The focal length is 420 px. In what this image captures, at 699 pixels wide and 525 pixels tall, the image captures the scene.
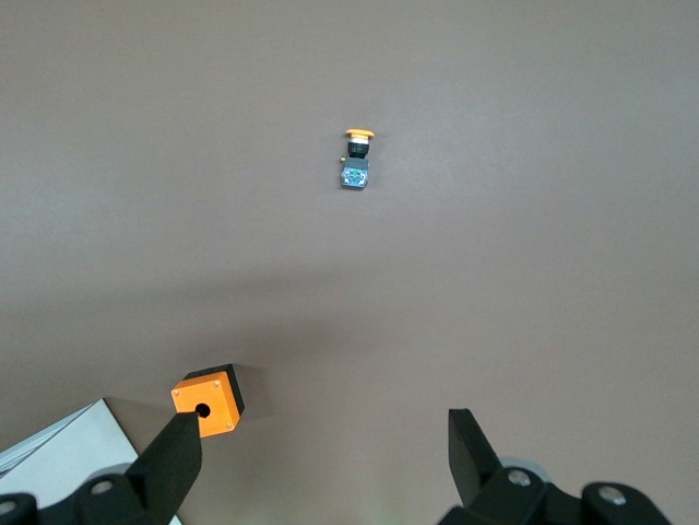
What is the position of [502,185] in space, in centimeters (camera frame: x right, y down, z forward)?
(21.6, -11.3, 60.5)

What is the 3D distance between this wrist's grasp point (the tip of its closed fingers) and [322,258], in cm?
46.3

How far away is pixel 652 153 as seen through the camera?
59.7cm

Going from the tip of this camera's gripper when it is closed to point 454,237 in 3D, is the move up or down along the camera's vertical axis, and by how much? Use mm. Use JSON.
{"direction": "up", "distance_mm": 98}

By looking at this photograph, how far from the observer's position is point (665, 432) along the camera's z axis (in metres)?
0.66

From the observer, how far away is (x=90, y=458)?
568mm

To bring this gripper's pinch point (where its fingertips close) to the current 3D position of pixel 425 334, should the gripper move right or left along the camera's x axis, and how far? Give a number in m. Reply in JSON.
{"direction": "right", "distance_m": 0.121}

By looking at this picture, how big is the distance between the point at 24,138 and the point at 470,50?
64.0 cm

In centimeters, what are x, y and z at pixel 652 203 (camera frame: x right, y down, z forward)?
(43.6, -8.7, 60.7)

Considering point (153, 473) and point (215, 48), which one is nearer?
point (153, 473)

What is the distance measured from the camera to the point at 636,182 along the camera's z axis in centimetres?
60.3

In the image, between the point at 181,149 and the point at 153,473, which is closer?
the point at 153,473

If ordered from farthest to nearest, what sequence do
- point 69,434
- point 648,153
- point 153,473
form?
point 648,153 → point 69,434 → point 153,473

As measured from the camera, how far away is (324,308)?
0.63 m

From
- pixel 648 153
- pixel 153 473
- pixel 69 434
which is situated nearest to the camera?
pixel 153 473

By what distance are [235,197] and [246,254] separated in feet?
0.27

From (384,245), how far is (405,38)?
286 millimetres

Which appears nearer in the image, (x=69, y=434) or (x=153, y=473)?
(x=153, y=473)

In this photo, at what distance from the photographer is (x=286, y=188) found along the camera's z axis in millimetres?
607

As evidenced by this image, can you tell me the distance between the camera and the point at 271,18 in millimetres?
574

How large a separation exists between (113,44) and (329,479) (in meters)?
0.72

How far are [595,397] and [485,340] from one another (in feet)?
0.65

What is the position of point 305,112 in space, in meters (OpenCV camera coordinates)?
(-0.066, -0.213, 0.592)

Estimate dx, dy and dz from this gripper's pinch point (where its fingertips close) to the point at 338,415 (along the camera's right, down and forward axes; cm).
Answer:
(-1.1, 17.4, 49.2)

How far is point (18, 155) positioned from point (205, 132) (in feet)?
0.90

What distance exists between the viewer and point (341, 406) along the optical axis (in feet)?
2.14

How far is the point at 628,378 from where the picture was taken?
645mm
